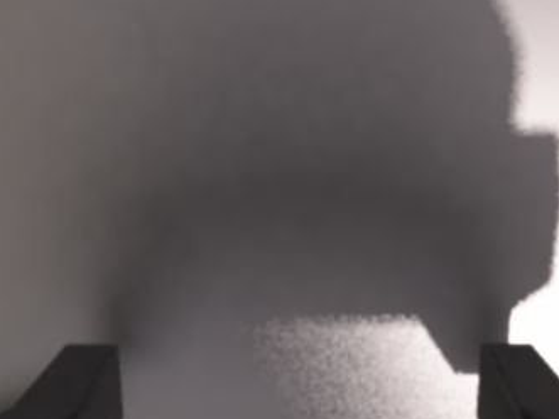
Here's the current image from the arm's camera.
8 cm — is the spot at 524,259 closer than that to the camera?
No

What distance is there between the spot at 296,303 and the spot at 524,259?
3.4 cm

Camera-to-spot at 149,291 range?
11.7 cm

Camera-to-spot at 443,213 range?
11.1 cm

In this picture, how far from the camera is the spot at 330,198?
11.1 cm

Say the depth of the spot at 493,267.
11.3 cm

